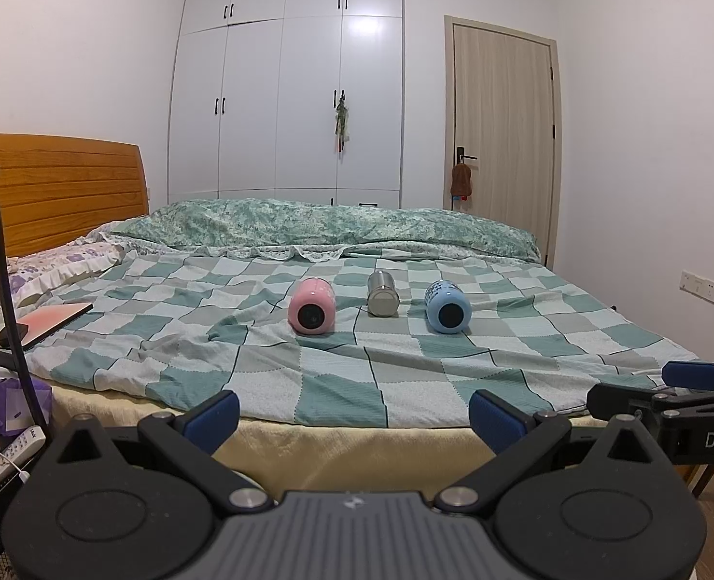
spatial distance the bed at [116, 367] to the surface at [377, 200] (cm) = 212.4
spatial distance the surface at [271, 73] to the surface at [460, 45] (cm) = 133.8
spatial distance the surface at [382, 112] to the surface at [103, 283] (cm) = 198.7
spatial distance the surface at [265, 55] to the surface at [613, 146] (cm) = 234.6
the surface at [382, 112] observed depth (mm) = 2194
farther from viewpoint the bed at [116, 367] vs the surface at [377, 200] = surface at [377, 200]
